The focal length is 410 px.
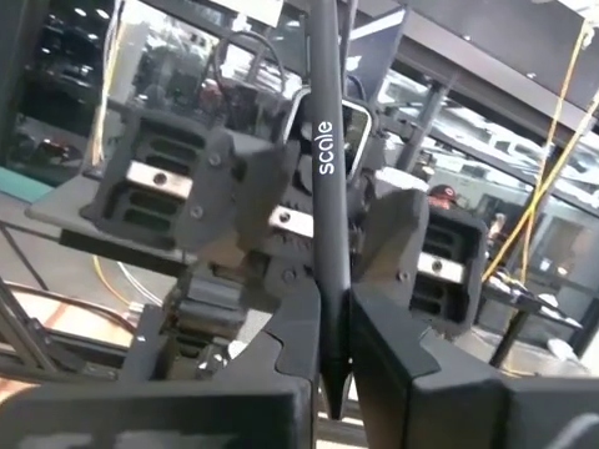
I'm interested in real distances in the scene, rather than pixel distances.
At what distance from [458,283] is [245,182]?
130 mm

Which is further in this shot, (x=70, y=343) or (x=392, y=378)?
(x=70, y=343)

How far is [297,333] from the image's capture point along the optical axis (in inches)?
2.89

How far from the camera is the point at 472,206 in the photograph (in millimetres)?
3726

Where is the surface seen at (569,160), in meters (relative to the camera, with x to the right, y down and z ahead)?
(2.601, -0.619, 3.861)

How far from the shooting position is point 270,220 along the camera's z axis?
18.2 centimetres

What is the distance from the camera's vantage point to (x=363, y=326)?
8.2 centimetres

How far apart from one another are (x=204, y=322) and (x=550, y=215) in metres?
4.431

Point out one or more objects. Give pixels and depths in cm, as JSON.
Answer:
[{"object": "dark pen", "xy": [322, 175], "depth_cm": 10.7}]

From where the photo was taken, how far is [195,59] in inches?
123.84

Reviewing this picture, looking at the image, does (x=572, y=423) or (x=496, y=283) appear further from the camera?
(x=496, y=283)

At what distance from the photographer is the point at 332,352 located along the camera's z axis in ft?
0.306

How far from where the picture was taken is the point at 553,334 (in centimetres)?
444.6

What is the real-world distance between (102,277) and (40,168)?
53.16 inches

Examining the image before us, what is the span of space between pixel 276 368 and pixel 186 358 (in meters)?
0.430

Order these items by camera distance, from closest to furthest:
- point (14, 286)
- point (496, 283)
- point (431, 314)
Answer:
point (431, 314) → point (14, 286) → point (496, 283)

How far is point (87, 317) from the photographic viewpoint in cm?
54.7

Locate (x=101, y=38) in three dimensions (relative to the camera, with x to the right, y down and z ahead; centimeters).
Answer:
(-146.6, -138.2, 298.4)
